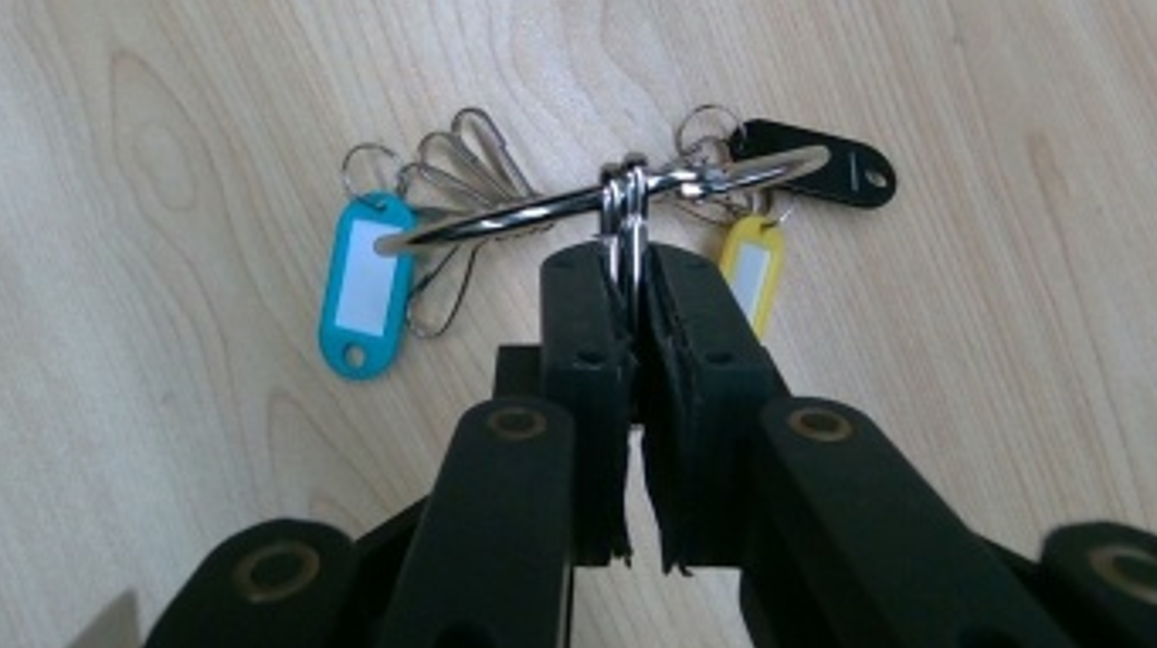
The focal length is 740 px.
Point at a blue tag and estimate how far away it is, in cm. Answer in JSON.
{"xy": [368, 286], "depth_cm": 17.9}
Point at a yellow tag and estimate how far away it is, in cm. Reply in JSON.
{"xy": [751, 256], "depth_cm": 20.0}
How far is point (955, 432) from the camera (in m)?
0.206
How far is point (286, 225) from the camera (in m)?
0.191
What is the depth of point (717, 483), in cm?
7.7
